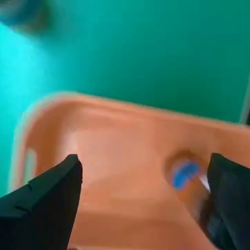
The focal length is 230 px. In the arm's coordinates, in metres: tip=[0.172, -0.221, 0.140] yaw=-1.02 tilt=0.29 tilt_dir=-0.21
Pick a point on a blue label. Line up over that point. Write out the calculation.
Blue label: pixel (183, 174)
Going straight down, the gripper lands at: (108, 128)
Offset right in the image ≈ 0.073 m
Offset up in the image ≈ -0.046 m
Image right, in the arm's axes = (cos(yaw), sin(yaw)) = (cos(-1.02), sin(-1.02)) = (0.523, -0.852)
Image up, in the arm's axes = (-sin(yaw), cos(yaw)) = (0.852, 0.523)
Move = offset right × image right + offset up × image up = 0.073 × (0.523, -0.852) + (-0.046) × (0.852, 0.523) = (-0.001, -0.086) m
Target = tip + move = (0.172, -0.221) + (-0.001, -0.086) = (0.171, -0.307) m
Length of the move = √((-0.001)² + (-0.086)²) = 0.086 m
Lined up before the move (within 0.02 m)? 0.086 ≥ 0.02, so no
